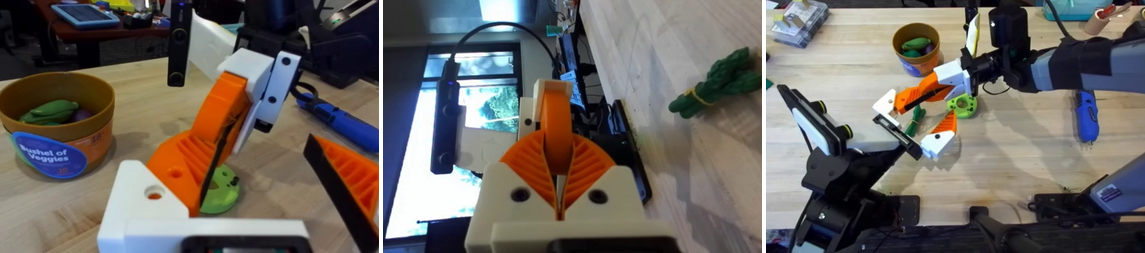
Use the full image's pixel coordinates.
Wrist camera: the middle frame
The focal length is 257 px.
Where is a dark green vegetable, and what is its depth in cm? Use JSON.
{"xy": [717, 86], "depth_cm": 21.0}
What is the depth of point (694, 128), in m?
0.28
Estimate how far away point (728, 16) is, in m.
0.22
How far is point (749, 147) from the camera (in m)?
0.21
